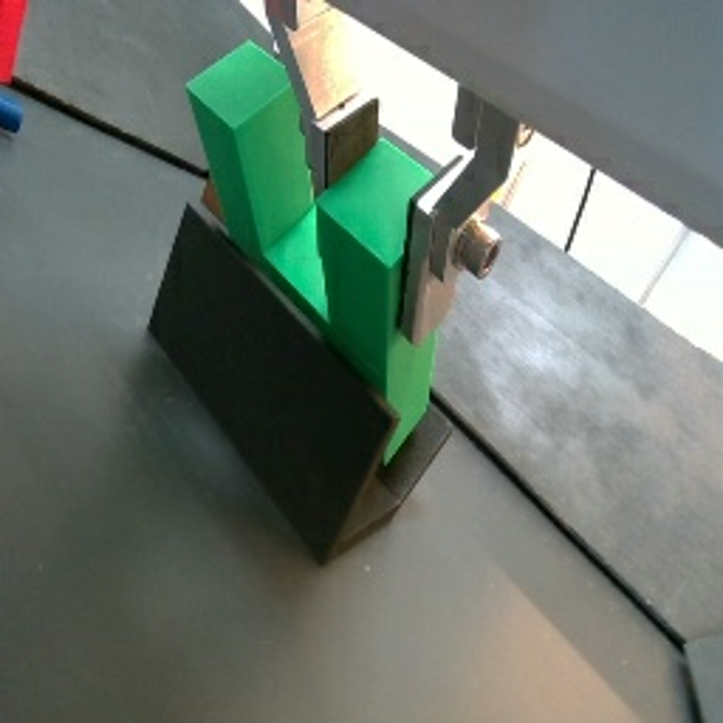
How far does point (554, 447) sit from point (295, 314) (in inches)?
10.58

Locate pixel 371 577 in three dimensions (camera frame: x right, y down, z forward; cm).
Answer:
(0.7, 6.0, 16.5)

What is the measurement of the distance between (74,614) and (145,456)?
5.2 cm

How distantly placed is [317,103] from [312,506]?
0.099m

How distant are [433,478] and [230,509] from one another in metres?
0.146

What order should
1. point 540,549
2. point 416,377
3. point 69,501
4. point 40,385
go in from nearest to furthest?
point 69,501, point 40,385, point 416,377, point 540,549

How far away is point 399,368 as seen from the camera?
0.511 ft

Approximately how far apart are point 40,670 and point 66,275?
0.489 ft

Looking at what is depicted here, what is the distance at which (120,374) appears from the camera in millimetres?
168

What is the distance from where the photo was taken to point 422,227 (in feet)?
0.362

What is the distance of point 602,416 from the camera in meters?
0.358

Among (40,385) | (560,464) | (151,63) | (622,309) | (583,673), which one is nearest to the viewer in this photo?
(40,385)

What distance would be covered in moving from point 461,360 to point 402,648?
0.266 meters

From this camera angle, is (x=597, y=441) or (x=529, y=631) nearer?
(x=529, y=631)

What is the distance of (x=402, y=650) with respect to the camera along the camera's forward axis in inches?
5.76

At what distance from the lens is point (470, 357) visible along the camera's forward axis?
1.284 ft

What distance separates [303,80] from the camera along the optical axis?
11.9cm

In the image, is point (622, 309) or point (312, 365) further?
point (622, 309)

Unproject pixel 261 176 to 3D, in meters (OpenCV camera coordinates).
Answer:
(-0.034, -0.053, 0.165)

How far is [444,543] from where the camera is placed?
21.5 centimetres

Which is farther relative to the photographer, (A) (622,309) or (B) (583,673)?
(A) (622,309)

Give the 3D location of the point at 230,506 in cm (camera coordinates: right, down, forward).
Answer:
(-4.2, 3.6, 15.0)

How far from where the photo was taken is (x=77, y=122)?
384 millimetres
